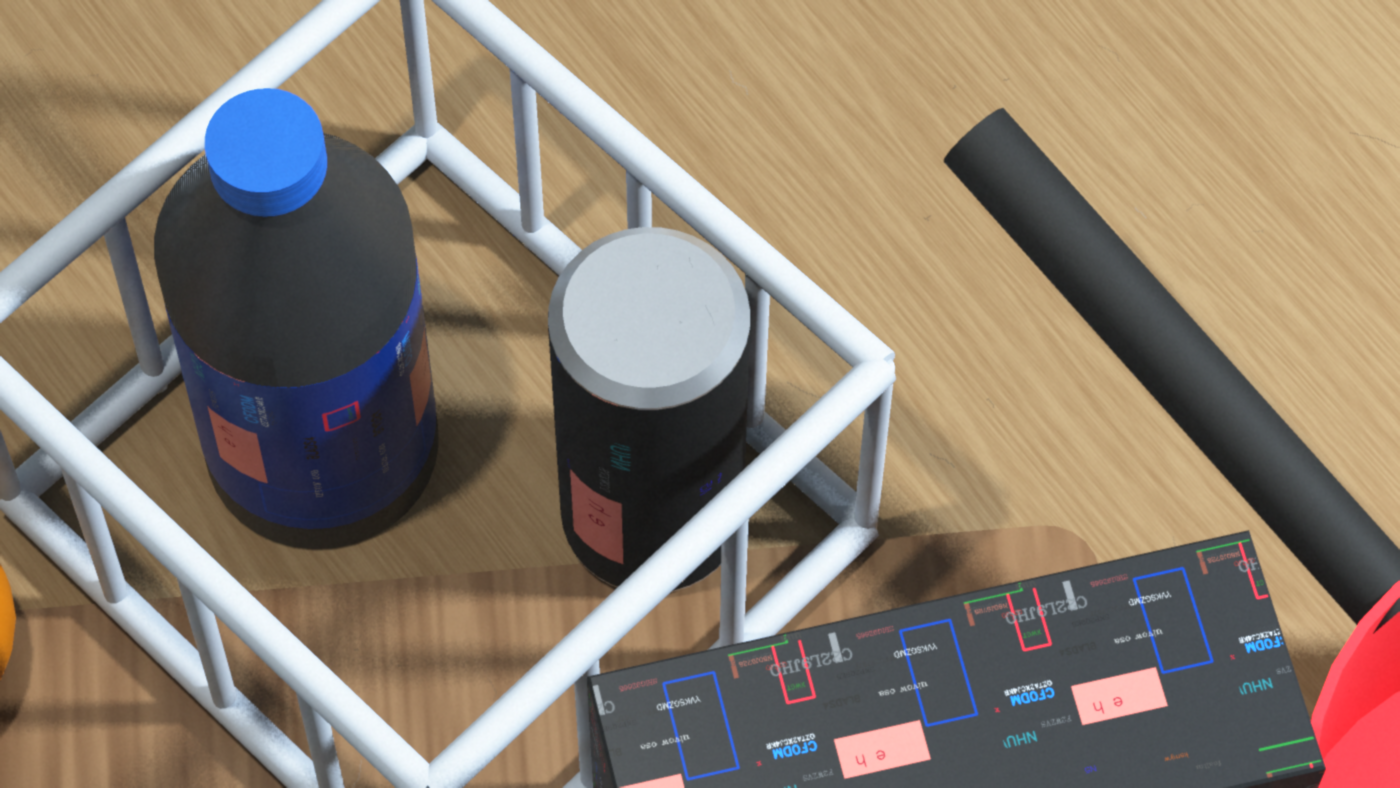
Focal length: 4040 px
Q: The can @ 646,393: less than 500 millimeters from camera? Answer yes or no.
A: no
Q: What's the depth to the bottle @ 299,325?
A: 1051 millimeters
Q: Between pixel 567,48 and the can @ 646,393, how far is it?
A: 227 millimeters
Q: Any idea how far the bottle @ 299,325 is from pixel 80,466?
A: 68 millimeters
